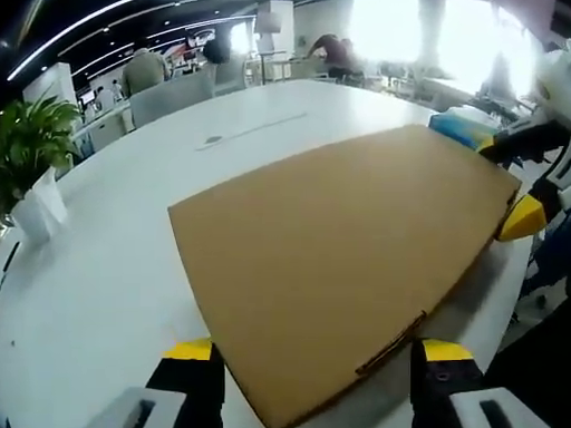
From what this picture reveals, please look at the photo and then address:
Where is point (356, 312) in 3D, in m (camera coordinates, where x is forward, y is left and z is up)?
(0.091, -0.030, -0.042)

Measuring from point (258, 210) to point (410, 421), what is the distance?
18.6cm

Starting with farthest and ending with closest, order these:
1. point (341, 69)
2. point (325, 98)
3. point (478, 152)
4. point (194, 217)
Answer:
point (341, 69), point (325, 98), point (478, 152), point (194, 217)

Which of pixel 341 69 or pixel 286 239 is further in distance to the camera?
pixel 341 69

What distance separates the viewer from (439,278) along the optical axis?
0.098 metres

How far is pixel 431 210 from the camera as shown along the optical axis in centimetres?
13.3

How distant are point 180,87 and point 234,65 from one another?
151.7cm

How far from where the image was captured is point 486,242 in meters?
0.111

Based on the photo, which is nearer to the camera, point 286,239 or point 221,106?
point 286,239

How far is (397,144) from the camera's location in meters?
0.200

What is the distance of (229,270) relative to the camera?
0.114m

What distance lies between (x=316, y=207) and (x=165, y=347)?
0.589 feet

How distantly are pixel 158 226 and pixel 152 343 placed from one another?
0.169 metres

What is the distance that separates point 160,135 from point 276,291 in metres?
0.729

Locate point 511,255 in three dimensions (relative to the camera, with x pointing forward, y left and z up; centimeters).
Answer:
(19.2, -28.2, -4.3)

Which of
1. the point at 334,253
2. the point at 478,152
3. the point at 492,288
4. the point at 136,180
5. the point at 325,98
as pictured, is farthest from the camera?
the point at 325,98

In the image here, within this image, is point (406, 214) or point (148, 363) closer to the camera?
point (406, 214)

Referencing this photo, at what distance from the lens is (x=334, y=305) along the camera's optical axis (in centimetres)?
9.5

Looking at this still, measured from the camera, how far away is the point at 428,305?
8.8cm

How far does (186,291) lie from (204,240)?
4.57 inches

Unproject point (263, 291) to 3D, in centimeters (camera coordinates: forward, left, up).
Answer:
(10.3, 1.0, -3.5)

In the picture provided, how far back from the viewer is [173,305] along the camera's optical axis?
0.202 meters

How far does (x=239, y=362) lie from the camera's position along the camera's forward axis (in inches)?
3.14
